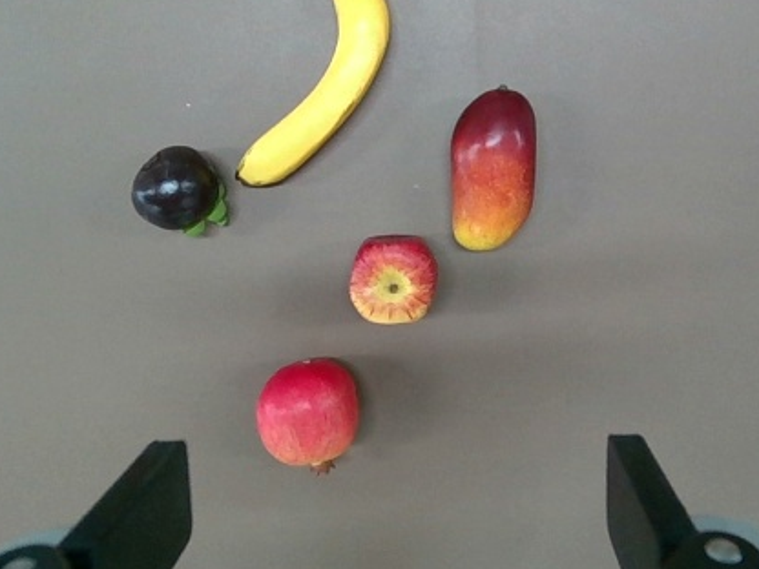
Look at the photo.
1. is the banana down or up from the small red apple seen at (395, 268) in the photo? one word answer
up
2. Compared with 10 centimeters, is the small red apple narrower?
yes
